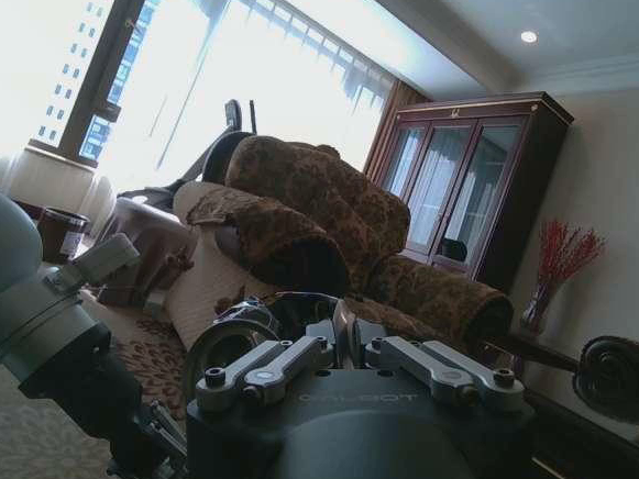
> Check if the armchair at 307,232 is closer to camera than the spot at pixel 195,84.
Yes
